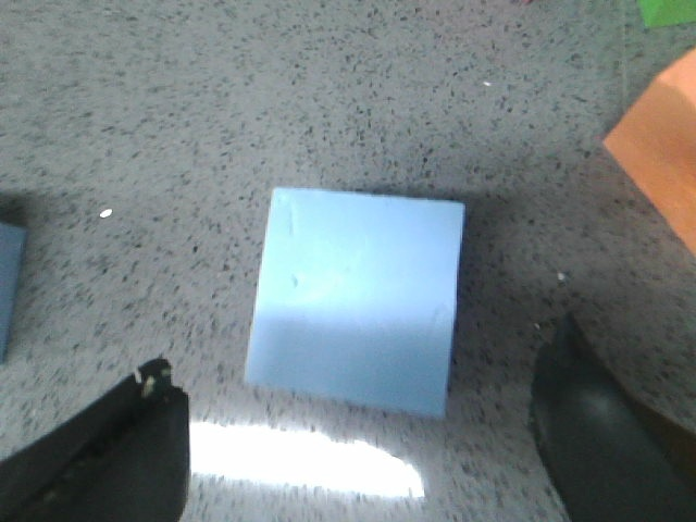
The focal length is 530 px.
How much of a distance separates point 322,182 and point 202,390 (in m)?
0.10

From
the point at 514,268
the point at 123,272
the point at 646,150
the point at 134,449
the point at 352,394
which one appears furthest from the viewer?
the point at 123,272

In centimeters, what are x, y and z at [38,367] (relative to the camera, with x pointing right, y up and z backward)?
(-13.2, -5.1, -23.3)

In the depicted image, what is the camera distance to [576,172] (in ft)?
0.69

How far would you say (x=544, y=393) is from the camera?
10.9cm

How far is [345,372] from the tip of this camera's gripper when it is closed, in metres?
0.04

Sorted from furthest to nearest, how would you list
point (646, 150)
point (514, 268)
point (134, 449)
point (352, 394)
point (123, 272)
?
1. point (123, 272)
2. point (514, 268)
3. point (646, 150)
4. point (352, 394)
5. point (134, 449)

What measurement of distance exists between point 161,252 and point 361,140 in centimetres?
9.9

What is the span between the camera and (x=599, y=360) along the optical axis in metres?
0.19

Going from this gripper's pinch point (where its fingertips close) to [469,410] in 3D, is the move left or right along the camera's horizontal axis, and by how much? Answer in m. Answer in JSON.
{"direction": "right", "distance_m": 0.044}

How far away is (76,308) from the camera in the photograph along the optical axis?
235mm

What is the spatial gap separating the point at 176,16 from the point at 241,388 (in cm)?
17.3

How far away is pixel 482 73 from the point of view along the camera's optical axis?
224 mm

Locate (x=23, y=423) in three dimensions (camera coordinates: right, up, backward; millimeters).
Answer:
(-136, -74, -229)

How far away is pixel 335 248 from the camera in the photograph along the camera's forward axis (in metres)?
0.16

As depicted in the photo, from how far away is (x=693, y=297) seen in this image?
0.645ft

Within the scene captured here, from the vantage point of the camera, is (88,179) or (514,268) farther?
(88,179)

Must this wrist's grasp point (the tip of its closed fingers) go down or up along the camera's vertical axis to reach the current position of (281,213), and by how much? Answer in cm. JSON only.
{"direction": "up", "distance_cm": 4.3}

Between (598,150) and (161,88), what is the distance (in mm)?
190

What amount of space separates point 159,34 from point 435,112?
135 millimetres

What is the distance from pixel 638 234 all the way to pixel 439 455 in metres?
0.11

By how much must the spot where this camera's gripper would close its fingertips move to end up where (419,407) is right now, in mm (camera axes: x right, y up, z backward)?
(18, -12, -33)

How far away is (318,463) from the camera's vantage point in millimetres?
208

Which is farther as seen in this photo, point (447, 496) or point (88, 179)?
point (88, 179)

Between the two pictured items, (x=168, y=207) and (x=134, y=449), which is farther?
(x=168, y=207)

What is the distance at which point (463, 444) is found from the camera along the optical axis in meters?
0.20

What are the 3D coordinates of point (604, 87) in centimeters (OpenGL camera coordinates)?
(10.3, 6.4, -21.4)
